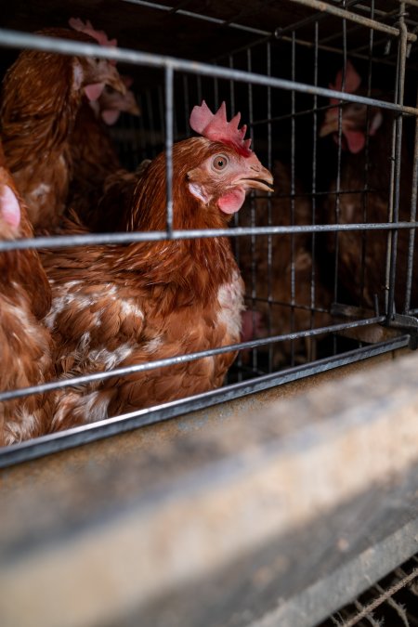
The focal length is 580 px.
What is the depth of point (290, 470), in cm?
30.0
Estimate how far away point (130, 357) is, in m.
0.568
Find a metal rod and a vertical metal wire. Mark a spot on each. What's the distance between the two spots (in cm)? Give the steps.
Metal rod: at (398, 163), depth: about 56.6 cm
Vertical metal wire: at (293, 178), depth: about 73.7 cm
Gap in the image plane: about 8.2 cm
Depth gap = 73.7 - 56.6 = 17.1 cm
Total distance = sqrt(gap in the image plane^2 + depth gap^2) = sqrt(8.2^2 + 17.1^2) = 19.0 cm
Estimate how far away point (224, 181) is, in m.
0.605
